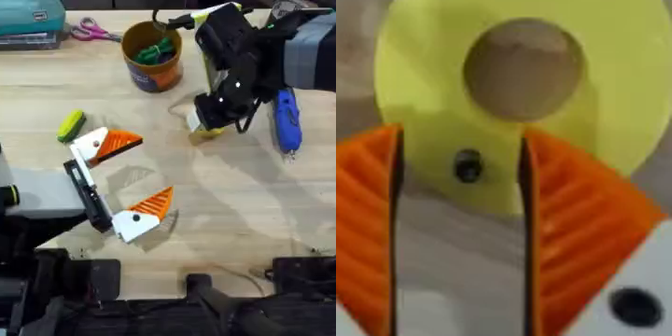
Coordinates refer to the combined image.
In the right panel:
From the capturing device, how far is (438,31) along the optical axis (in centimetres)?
19.8

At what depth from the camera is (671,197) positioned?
238 mm

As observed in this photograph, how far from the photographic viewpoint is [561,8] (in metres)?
0.197

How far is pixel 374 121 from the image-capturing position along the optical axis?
0.224m

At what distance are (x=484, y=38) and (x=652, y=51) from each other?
0.050 metres

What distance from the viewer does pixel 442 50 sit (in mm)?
200

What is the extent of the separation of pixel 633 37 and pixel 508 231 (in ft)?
0.264

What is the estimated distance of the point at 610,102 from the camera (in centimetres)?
20.8

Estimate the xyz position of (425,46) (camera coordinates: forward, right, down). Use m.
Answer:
(0.199, -0.023, -0.036)

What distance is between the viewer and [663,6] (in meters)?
0.198

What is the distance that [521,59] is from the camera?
215 mm

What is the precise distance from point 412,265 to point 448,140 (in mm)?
57

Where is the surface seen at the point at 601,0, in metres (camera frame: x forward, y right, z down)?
(0.196, 0.027, -0.048)
